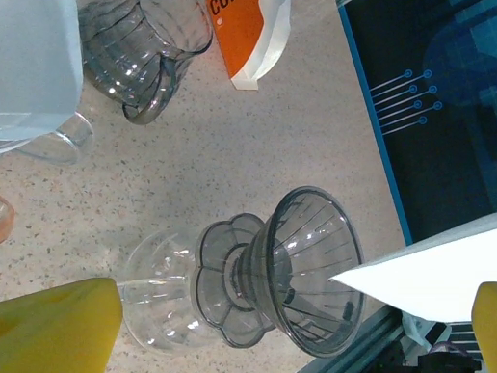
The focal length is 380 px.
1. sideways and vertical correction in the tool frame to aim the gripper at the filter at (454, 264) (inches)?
right 3.6, down 3.0
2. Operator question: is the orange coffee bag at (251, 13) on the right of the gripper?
No
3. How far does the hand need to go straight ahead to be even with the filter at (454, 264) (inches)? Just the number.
3.8
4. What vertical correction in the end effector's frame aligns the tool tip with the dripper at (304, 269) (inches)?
down 4.6
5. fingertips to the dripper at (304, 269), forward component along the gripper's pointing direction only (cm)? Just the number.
13.7
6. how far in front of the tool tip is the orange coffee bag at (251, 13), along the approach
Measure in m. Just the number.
0.417
